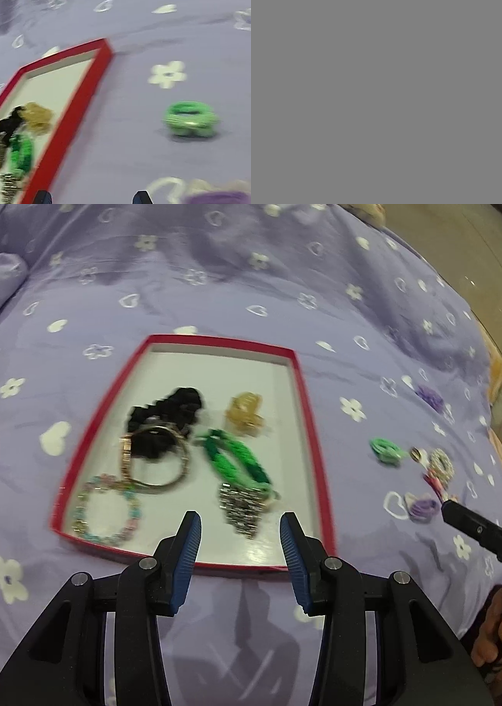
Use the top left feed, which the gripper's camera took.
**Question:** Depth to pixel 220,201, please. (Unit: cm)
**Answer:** 14.2cm

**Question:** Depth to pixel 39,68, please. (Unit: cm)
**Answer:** 42.3cm

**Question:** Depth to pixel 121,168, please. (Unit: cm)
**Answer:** 20.8cm

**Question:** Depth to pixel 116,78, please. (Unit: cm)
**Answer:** 31.1cm

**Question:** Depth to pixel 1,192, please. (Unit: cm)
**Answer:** 23.9cm

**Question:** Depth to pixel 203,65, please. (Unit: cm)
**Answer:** 26.1cm

